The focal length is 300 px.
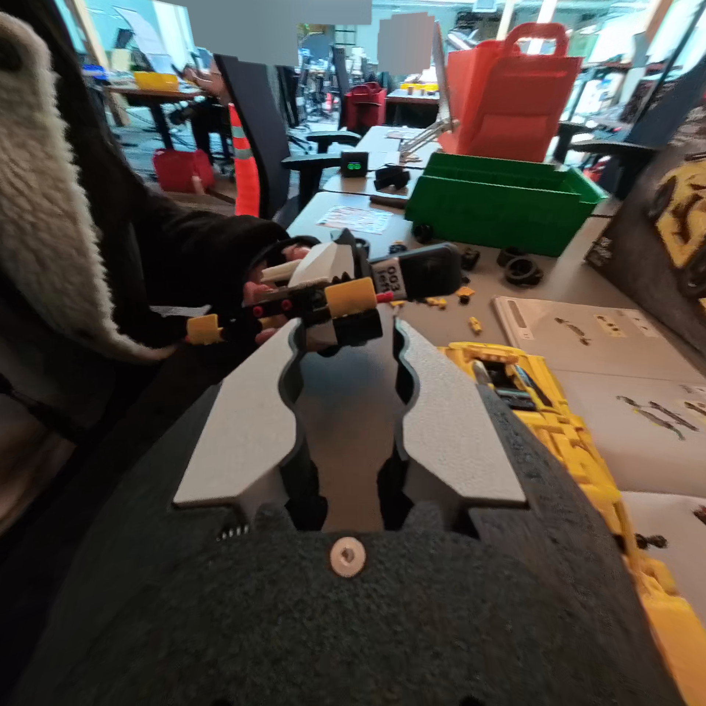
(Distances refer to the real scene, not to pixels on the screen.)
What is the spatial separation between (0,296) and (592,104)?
4.697m

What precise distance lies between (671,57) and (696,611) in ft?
10.144

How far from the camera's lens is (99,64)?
3.740 metres

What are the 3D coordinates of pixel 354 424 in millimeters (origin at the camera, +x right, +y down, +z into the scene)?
(1, 63, 261)

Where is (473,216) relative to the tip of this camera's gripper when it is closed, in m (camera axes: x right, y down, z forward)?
(0.208, -0.219, 0.355)

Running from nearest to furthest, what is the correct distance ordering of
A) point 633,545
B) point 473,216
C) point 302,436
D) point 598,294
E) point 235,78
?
point 302,436
point 633,545
point 598,294
point 473,216
point 235,78

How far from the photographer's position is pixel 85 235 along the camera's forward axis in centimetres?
18.4

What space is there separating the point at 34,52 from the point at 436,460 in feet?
0.802

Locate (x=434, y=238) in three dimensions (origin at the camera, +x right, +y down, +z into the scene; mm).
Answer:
(152, -215, 557)

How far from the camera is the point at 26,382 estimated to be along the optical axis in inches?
8.87

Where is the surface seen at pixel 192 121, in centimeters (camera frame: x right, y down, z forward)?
(-150.4, -217.1, 278.2)

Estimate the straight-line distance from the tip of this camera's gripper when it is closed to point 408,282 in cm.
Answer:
14.4

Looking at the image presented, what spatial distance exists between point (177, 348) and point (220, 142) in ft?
13.555

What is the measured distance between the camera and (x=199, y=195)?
2.771 metres

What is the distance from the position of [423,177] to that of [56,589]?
0.590 meters

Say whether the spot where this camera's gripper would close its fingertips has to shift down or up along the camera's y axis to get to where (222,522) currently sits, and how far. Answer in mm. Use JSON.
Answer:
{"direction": "down", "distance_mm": 48}

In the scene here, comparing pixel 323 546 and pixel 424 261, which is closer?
pixel 323 546

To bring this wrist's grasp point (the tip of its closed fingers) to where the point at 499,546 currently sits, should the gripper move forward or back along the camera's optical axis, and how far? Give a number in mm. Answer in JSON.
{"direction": "back", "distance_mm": 98}

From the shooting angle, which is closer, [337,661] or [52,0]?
[337,661]

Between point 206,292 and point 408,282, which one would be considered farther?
point 206,292

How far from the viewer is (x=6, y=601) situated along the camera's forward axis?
0.146 meters

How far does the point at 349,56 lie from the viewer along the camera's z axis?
414.0cm

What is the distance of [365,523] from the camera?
0.204m

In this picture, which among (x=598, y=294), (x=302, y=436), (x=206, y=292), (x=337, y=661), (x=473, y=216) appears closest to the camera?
(x=337, y=661)

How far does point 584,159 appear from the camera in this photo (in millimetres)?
2828

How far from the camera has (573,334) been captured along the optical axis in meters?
0.357

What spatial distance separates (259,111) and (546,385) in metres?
1.249
